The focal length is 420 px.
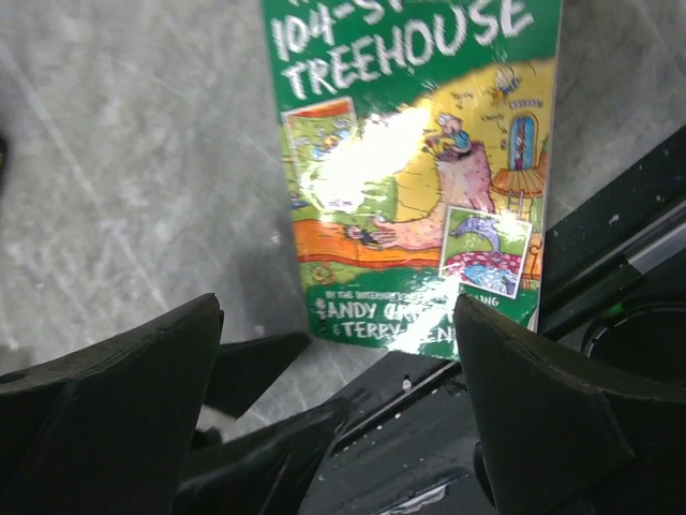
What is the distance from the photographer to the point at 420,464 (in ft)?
0.989

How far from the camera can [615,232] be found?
200 millimetres

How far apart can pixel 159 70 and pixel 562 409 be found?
277mm

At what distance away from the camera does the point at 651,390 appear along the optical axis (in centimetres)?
6.8

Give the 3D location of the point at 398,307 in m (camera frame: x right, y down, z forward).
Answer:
(0.026, 0.028, 0.229)

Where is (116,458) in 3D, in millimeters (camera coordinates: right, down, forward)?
(-48, 42, 85)

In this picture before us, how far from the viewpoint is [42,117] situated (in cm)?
30.7

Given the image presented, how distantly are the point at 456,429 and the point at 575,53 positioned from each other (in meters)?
0.227

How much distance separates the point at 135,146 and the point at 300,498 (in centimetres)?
24.5

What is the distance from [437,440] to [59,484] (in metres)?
0.257

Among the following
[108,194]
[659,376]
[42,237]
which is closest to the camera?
[659,376]

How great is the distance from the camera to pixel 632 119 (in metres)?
0.180

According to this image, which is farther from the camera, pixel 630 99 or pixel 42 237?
pixel 42 237

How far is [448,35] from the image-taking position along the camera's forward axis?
0.552 feet

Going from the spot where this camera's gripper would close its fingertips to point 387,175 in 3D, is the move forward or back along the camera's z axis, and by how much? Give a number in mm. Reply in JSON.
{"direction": "forward", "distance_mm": 54}

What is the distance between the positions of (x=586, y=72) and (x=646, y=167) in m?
0.050

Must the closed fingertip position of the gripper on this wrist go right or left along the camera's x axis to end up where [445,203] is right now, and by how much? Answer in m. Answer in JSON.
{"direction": "right", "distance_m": 0.049}

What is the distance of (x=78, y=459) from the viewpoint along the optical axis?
7.4 centimetres

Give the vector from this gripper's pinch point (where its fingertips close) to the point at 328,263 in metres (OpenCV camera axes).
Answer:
(-0.007, -0.014, 0.086)

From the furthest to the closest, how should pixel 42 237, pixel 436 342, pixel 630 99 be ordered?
pixel 42 237
pixel 436 342
pixel 630 99

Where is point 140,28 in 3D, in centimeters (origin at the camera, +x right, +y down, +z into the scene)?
(-12.6, -13.6, 24.9)

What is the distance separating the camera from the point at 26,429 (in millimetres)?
63

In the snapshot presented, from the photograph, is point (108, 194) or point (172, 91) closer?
point (172, 91)

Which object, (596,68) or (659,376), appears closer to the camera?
(659,376)

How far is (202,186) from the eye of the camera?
27.8 cm

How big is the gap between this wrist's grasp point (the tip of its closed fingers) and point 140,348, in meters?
0.069

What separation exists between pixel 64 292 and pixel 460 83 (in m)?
0.388
